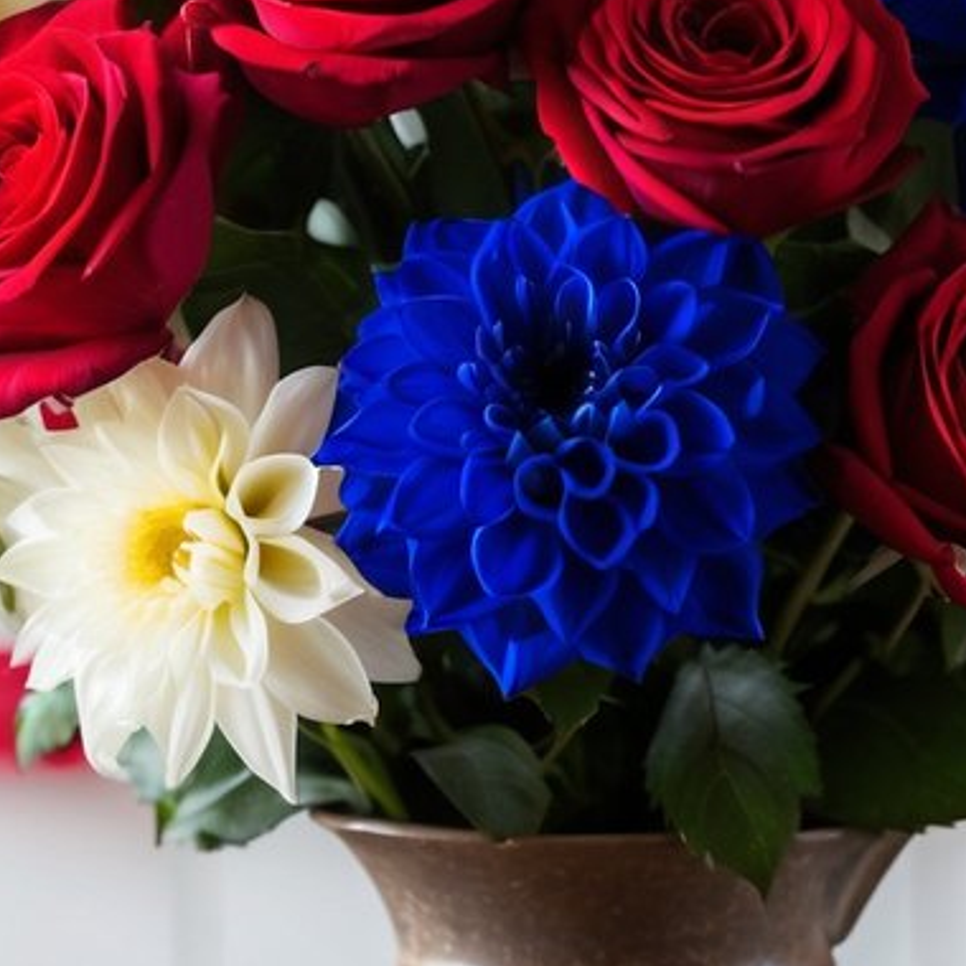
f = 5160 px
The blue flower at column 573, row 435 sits 99.0cm from the camera.
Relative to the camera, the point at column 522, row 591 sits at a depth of 98.3cm.
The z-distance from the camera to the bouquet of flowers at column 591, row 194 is 101.2cm.
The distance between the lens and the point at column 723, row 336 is 99.5cm.
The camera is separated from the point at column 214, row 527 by 102.1cm.
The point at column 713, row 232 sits 99.8cm from the camera.
